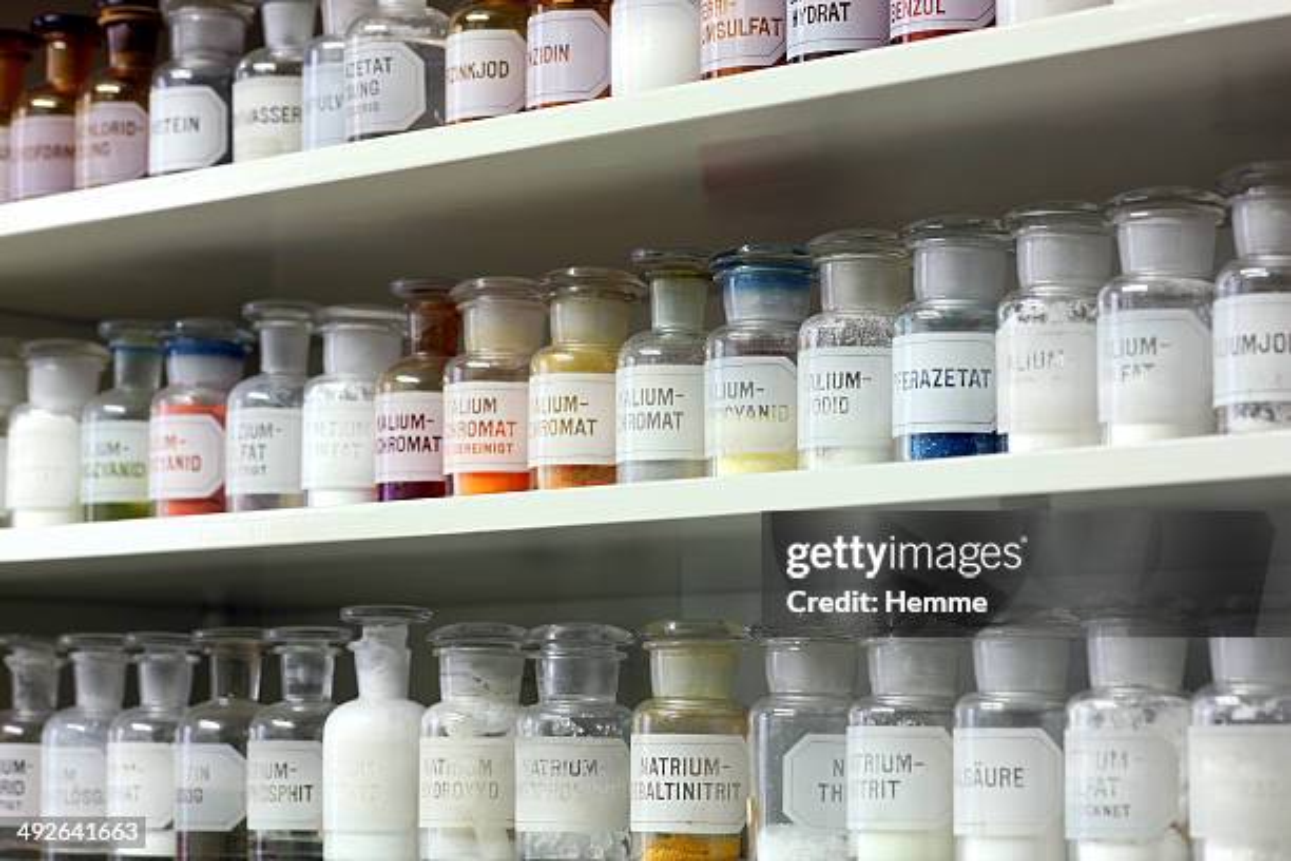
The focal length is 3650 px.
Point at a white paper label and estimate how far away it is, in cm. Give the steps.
Location: (688, 783)
Endpoints: (633, 783), (747, 781)
Apparent size = √((747 - 633)² + (783 - 781)²) = 114 px
True size ≈ 5.4 cm
Distance = focal length × true size / apparent size = 3650 × 5.4 / 114 = 172.9 cm
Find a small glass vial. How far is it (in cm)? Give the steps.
Location: (1159, 317)
Endpoints: (1148, 442), (1169, 188)
Apparent size = √((1169 - 1148)² + (442 - 188)²) = 255 px
True size ≈ 11.2 cm
Distance = focal length × true size / apparent size = 3650 × 11.2 / 255 = 160.3 cm
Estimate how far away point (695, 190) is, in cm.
184.2
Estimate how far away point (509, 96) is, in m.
1.815
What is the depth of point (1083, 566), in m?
1.655
